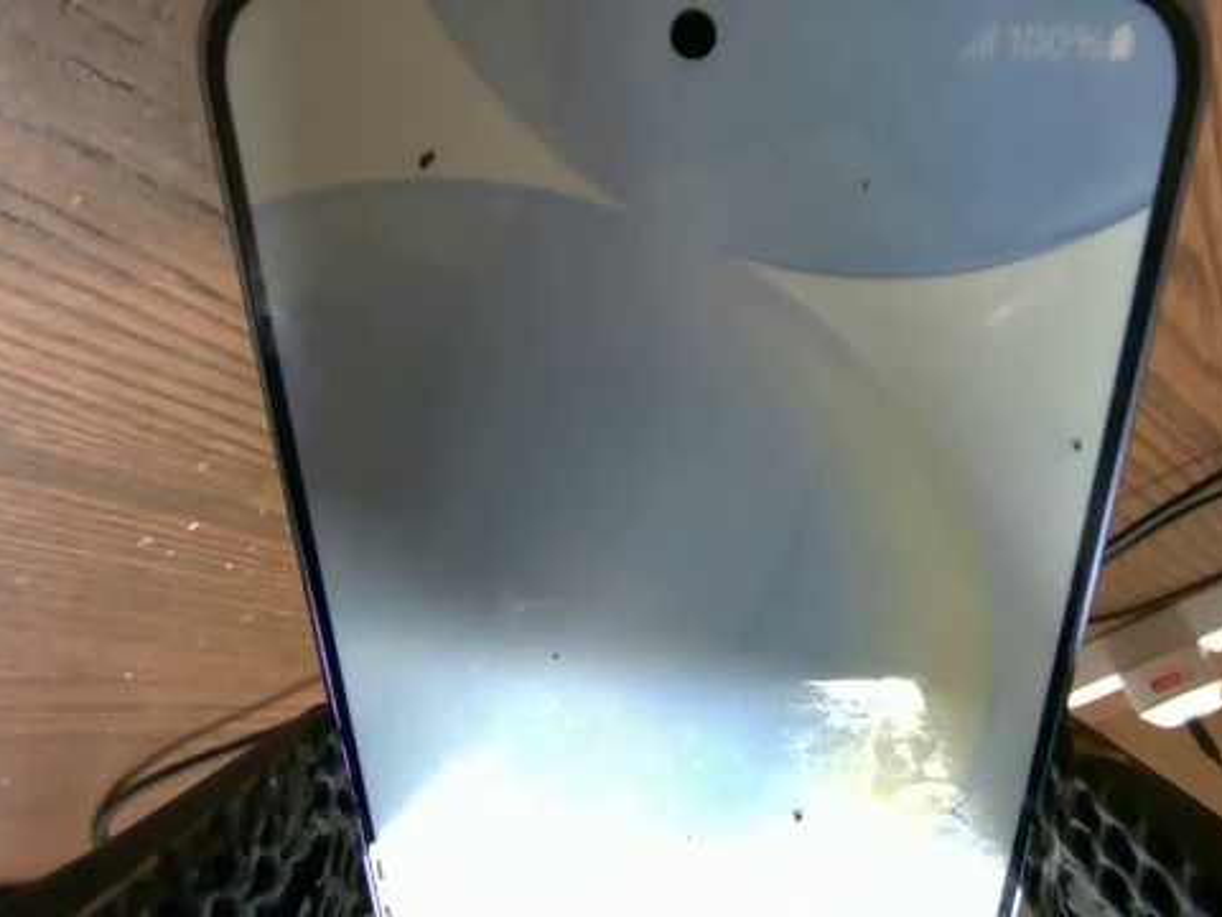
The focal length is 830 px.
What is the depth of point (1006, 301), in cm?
6.6
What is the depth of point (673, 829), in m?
0.089
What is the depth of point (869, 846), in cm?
8.8
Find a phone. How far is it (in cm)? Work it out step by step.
Pixel: (703, 266)
Opposite edges: (278, 457), (1121, 457)
Apparent span = 1121 - 278 = 843 px
Actual span ≈ 7.4 cm
Distance from the camera = focal length · actual span / apparent span = 830 · 7.4 / 843 = 7.3 cm
